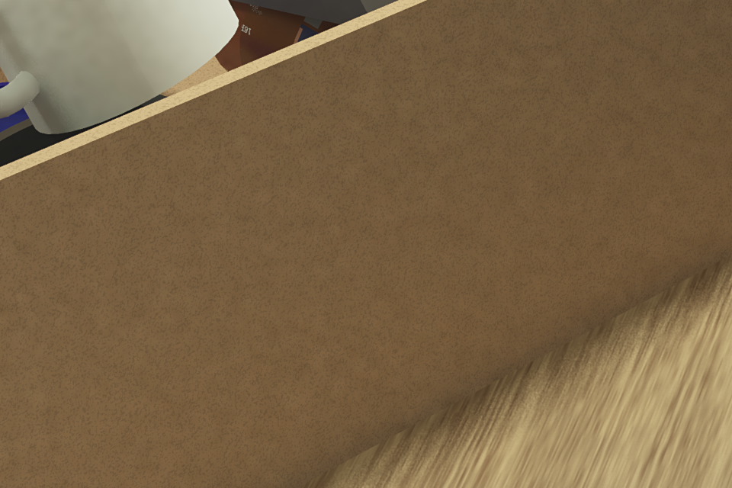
does the point at (232, 296) exceed 50 cm in distance from the camera
Write 1 for yes and 0 for no.
1
What is the distance between the camera and the point at (30, 121)?
106.9 cm
Range to the point at (504, 473)?
103.1 cm
If I drew a straight line from the point at (232, 296) to the point at (577, 396), how long would it be?
16.8 cm
Depth of the point at (469, 213) from the viewer?
103.3 cm
From this vantage point, how far off is the point at (585, 422)?
105.7 cm
Estimate the camera's range to the point at (577, 396).
107.2 cm
How far is the point at (504, 473) to the point at (30, 121)?
21.8 cm
